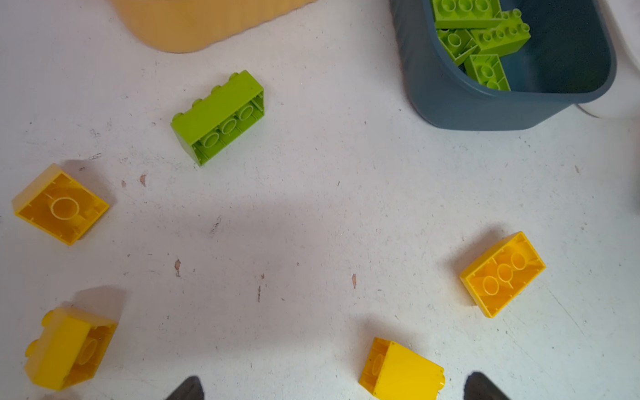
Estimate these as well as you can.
Calculate the distance from the yellow brick located at 404,379 to the spot at 544,70. A rough figure will do. Answer: 30 centimeters
How far is the yellow brick located at 404,379 from me, looking through this camera? A rough figure will do. Answer: 18 centimeters
Order the spot at 186,55 and the spot at 544,70 by distance to the camera: which is closest? Answer: the spot at 186,55
How far away from the viewer does the spot at 62,260 sit? A rough figure will do. Answer: 20 centimeters
Can you tell if the spot at 0,131 is more than 40 centimeters away from the camera? Write 1 for yes and 0 for no. Answer: 0
depth of the spot at 130,54
A rough figure will do. Answer: 25 centimeters
For the log: distance between the spot at 402,126 and the spot at 186,55? A rough figure will do. Answer: 19 centimeters
